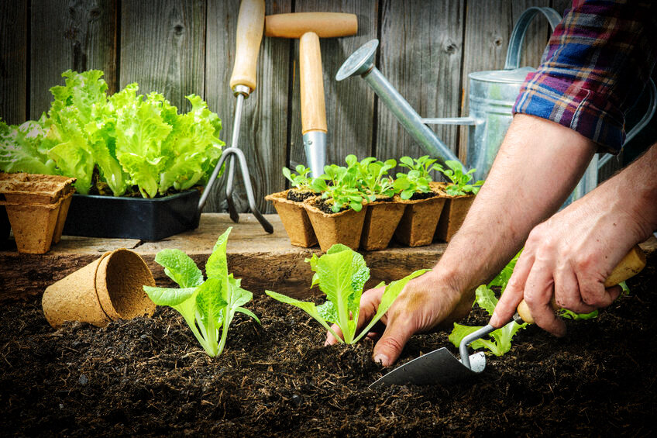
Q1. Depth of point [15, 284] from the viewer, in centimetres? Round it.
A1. That's 101 cm.

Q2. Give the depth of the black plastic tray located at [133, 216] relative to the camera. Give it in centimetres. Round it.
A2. Maybe 108 cm.

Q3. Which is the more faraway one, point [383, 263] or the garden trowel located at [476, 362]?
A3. Point [383, 263] is deeper.

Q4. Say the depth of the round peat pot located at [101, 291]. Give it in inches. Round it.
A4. About 36 in.

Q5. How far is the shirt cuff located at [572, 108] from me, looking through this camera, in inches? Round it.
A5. That's 33 in.

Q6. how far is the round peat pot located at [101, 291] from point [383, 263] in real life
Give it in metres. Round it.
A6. approx 0.37 m

